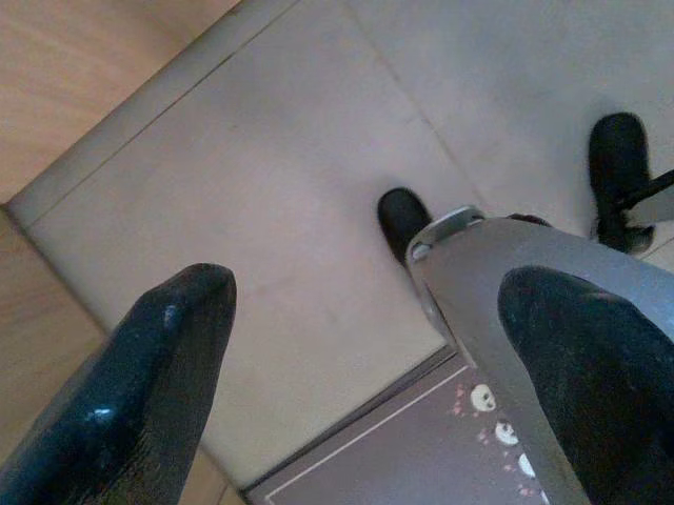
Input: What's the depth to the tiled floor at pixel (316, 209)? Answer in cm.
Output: 62.3
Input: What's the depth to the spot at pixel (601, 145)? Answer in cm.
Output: 57.7
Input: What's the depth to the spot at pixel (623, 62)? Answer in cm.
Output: 58.0
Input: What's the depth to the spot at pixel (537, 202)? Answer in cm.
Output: 60.6
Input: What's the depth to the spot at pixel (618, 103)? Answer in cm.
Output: 58.7
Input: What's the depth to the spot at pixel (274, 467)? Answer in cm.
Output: 68.3
